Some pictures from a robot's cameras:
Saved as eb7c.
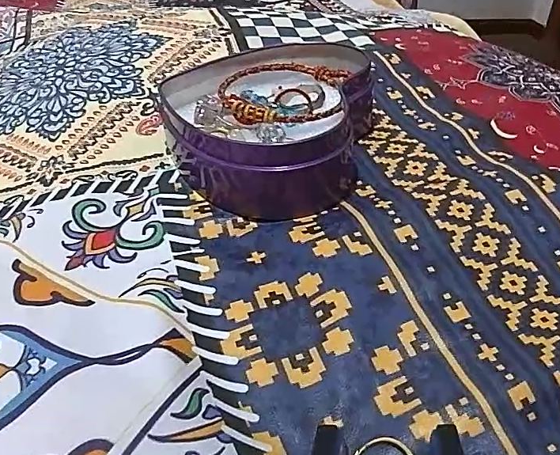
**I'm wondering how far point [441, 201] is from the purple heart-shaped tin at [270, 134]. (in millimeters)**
69 mm

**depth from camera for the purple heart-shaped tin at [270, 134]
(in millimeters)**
177 mm

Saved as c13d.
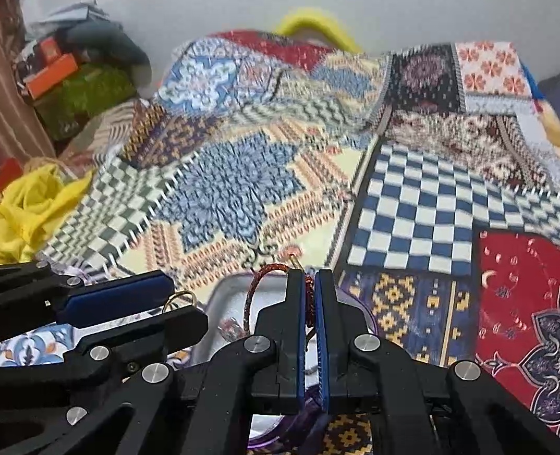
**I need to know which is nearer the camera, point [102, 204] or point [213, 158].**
point [213, 158]

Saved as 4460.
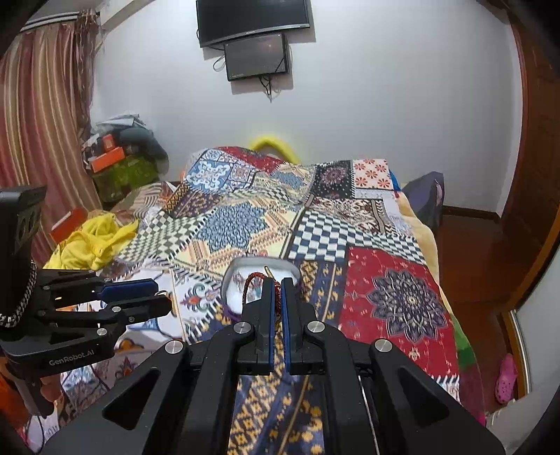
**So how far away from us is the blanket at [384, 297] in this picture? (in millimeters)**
233 mm

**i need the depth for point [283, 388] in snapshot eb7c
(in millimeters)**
134 mm

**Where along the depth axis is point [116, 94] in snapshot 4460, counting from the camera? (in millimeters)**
1300 mm

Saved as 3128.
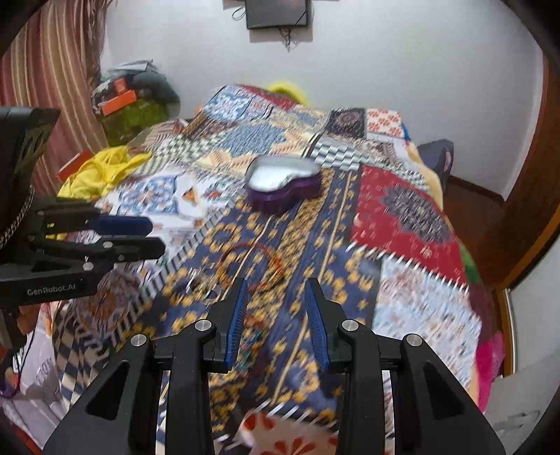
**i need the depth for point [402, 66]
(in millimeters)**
860 mm

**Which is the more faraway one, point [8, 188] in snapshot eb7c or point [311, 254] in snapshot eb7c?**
point [8, 188] in snapshot eb7c

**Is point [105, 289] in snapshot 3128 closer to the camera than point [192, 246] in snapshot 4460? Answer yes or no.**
yes

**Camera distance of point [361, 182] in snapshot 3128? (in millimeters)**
288 mm

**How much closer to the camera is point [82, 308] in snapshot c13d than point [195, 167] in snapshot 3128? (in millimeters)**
214 mm

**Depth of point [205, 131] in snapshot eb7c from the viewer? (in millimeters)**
185 mm

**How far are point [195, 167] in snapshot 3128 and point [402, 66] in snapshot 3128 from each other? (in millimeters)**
1411 mm

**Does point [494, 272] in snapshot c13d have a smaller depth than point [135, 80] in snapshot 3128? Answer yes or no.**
yes

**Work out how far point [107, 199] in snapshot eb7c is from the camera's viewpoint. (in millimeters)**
209 mm

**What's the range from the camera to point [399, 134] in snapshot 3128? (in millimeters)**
566 mm

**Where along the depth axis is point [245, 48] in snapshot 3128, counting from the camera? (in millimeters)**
1065 mm

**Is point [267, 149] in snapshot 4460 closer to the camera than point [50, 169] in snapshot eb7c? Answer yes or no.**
no

